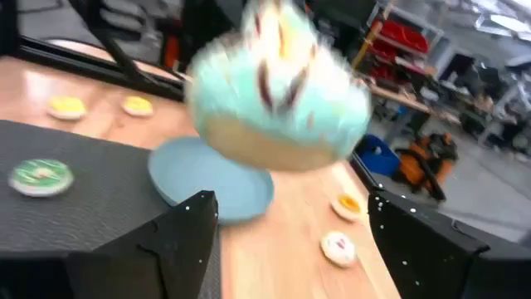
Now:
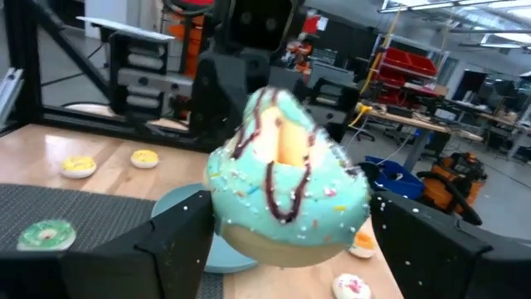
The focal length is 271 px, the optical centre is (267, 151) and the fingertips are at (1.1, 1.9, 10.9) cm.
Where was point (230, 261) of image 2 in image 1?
[227, 215]
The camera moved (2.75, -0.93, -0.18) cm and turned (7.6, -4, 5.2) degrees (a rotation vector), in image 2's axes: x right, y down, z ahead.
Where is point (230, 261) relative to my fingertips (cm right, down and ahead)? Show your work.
Same point in image 1: (227, 215)
Lens distortion: small
With the camera's turn undone = (227, 215) rotated by (-7.6, 4, -5.2) degrees = (253, 256)
Shift in x = 253 − 230 = 23 px
Pixels from centre = 253 − 267 = -14 px
Depth = (focal length × move right − pixels from centre × move ahead) ÷ shift = (271 × 2.75 − (-14) × (-0.18)) ÷ 23 = (745.25 − 2.52) ÷ 23 = 742.73 ÷ 23 = 32.3 cm
Right of the camera = (x − centre x) × depth ÷ focal length = (230 − 267) × 32.3 ÷ 271 = -4.4 cm
Down from the camera = (y − centre y) × depth ÷ focal length = (261 − 151) × 32.3 ÷ 271 = 13.1 cm
Offset = (right, down, depth) − fingertips = (-4.4, 13.1, 32.3) − (1.1, 1.9, 10.9) = (-5.5, 11.2, 21.4) cm
Between the fingers? no
